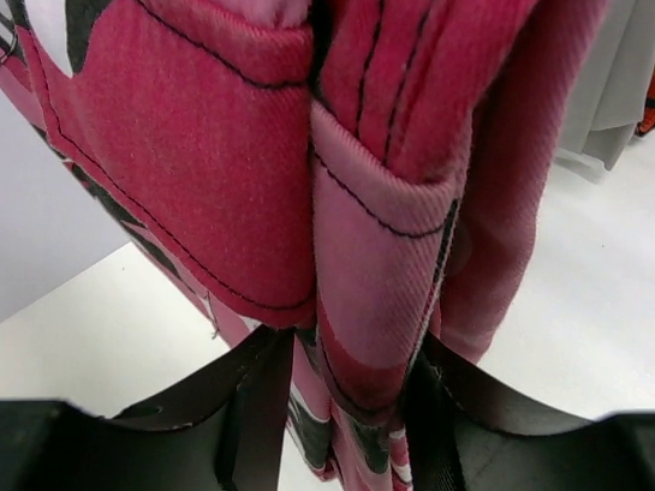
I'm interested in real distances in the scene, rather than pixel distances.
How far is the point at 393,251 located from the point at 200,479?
1.73 inches

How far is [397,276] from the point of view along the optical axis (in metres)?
0.080

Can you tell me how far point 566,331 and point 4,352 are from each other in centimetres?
61.9

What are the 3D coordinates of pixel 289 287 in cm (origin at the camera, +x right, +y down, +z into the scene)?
(-0.8, 0.9, 10.2)

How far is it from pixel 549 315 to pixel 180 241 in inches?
16.70

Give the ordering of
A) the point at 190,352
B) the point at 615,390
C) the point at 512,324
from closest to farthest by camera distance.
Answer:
1. the point at 615,390
2. the point at 512,324
3. the point at 190,352

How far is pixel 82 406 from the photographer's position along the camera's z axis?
48.6 cm

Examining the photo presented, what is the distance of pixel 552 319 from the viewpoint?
17.53 inches

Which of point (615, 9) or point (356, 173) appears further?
point (615, 9)

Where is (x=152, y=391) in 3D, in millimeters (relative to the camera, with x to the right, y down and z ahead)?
(-181, 152, 481)

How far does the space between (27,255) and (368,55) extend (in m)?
0.601

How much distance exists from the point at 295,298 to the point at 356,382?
23 mm

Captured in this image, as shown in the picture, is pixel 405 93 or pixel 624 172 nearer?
pixel 405 93

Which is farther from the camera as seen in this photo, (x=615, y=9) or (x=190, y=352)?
(x=190, y=352)

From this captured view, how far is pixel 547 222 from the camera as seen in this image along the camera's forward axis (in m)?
0.515

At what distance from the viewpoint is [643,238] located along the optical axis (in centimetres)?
47.9

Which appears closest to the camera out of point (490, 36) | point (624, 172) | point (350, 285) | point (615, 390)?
point (490, 36)

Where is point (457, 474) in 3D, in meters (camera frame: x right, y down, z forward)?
(0.019, 0.034, 0.067)

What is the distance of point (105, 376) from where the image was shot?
504 millimetres

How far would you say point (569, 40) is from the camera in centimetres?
6.7

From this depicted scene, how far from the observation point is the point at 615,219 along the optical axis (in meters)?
0.501

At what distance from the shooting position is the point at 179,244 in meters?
0.115
